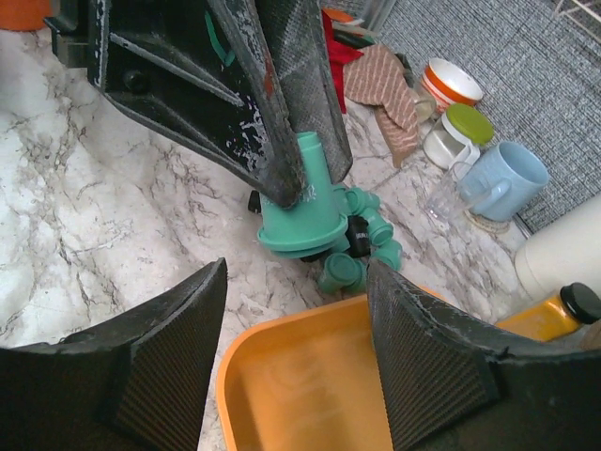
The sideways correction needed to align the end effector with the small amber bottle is 279 mm right.
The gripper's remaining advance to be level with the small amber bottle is 95 mm.
